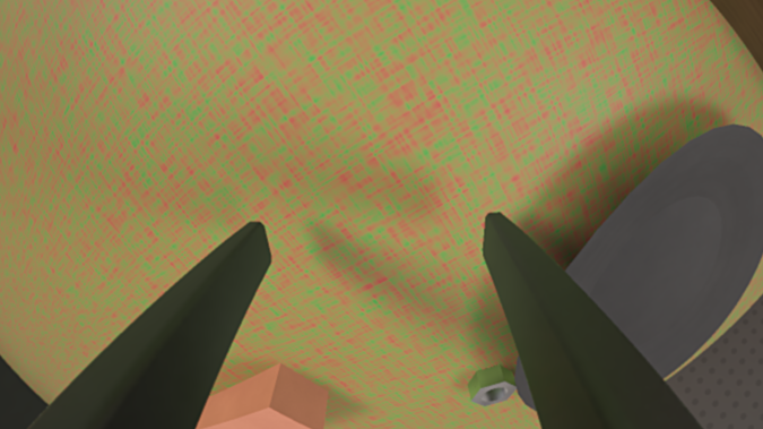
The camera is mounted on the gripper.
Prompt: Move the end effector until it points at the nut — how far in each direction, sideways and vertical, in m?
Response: 0.065 right; 0.109 down

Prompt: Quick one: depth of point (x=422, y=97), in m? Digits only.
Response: 0.115

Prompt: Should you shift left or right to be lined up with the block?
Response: left

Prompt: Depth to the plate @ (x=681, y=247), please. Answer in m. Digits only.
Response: 0.140

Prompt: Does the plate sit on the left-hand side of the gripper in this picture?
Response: No

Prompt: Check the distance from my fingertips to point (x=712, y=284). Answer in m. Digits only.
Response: 0.256

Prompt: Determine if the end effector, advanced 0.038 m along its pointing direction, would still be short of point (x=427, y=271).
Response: No

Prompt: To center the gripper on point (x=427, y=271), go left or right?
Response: right

